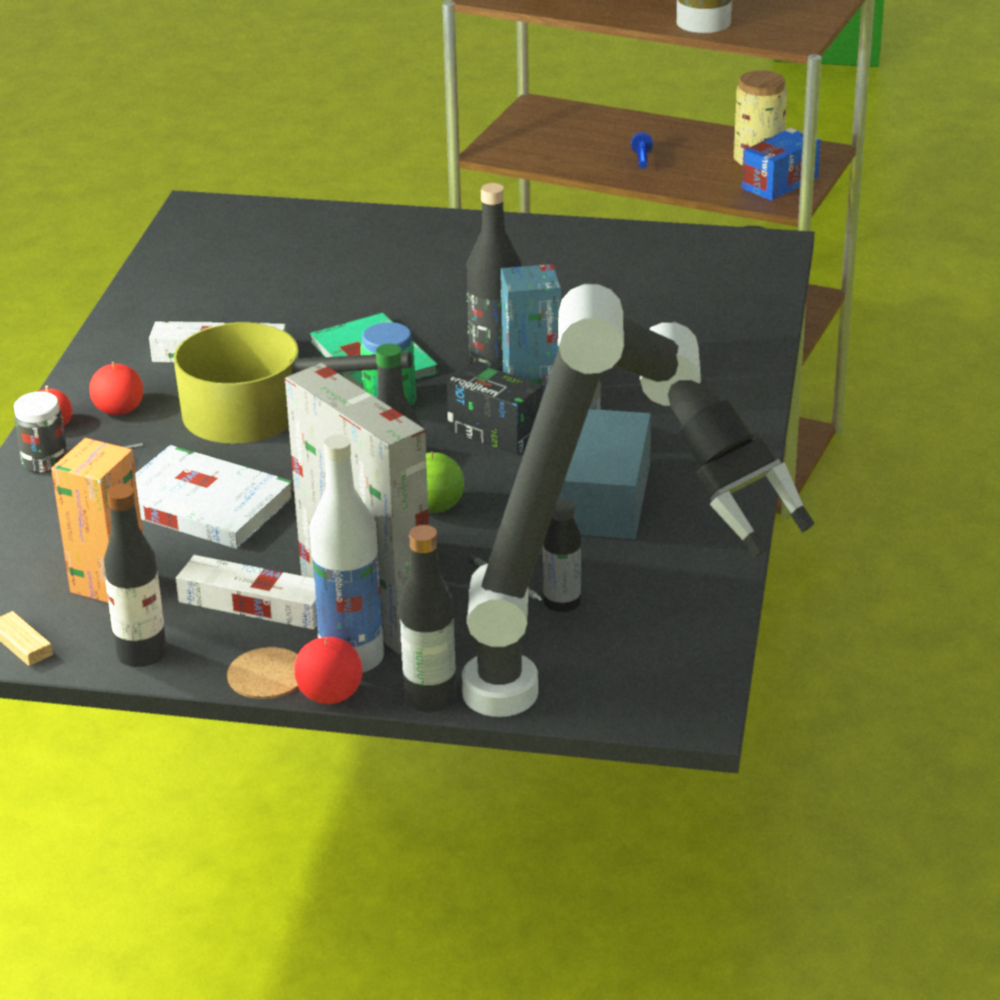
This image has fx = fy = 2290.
**Question:** Between the bottle @ x=132, y=585 and the spot at pixel x=135, y=432, how much farther out is the latter (feet)? Just the number.
**Answer:** 1.7

**Question:** Seen from the camera, which is farther off, the box @ x=248, y=591 or the spot at pixel x=730, y=391?
**Answer:** spot at pixel x=730, y=391

**Question:** Between the spot at pixel x=325, y=102 and the spot at pixel x=975, y=809, which is nearer the lens?
**Answer:** spot at pixel x=975, y=809

**Question:** More than 30 ft between the camera and the spot at pixel x=755, y=675? Write 1 for yes and 0 for no.
**Answer:** 0

**Question:** If I'm looking through this camera, how far away is the spot at pixel x=522, y=789 (feet)? Just the number.
**Answer:** 11.5

